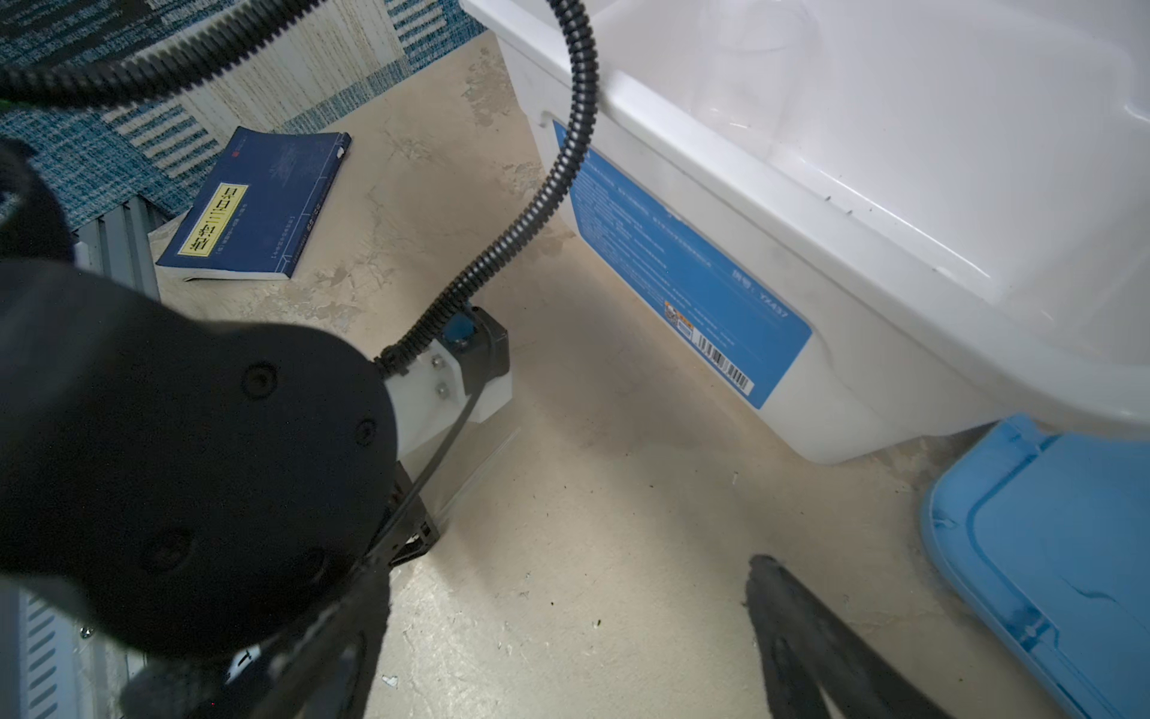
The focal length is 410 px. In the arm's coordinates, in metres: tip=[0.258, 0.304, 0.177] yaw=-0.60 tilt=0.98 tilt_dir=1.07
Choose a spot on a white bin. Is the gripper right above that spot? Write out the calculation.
White bin: at (948, 243)
Spot straight below the gripper: (605, 591)
Error right in the picture: about 0.253 m
Error up in the picture: about 0.199 m
Picture right, in the arm's axes = (cos(yaw), sin(yaw)) = (cos(-0.60), sin(-0.60)) = (0.825, -0.565)
Picture up, in the arm's axes = (-sin(yaw), cos(yaw)) = (0.565, 0.825)
Move = error right * picture right + error up * picture up = 0.253 * (0.825, -0.565) + 0.199 * (0.565, 0.825) = (0.321, 0.021) m
Target = tip + move = (0.258, 0.304) + (0.321, 0.021) = (0.579, 0.325) m
Length of the move = sqrt(0.321^2 + 0.021^2) = 0.322 m
Lined up (within 0.02 m)? 0.322 >= 0.02, so no
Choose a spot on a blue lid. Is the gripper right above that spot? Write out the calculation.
Blue lid: at (1036, 515)
Spot straight below the gripper: (605, 591)
Error right in the picture: about 0.230 m
Error up in the picture: about 0.030 m
Picture right, in the arm's axes = (cos(yaw), sin(yaw)) = (cos(-0.60), sin(-0.60)) = (0.825, -0.565)
Picture up, in the arm's axes = (-sin(yaw), cos(yaw)) = (0.565, 0.825)
Move = error right * picture right + error up * picture up = 0.230 * (0.825, -0.565) + 0.030 * (0.565, 0.825) = (0.207, -0.105) m
Target = tip + move = (0.258, 0.304) + (0.207, -0.105) = (0.465, 0.199) m
Length of the move = sqrt(0.207^2 + (-0.105)^2) = 0.232 m
Lined up (within 0.02 m)? 0.232 >= 0.02, so no
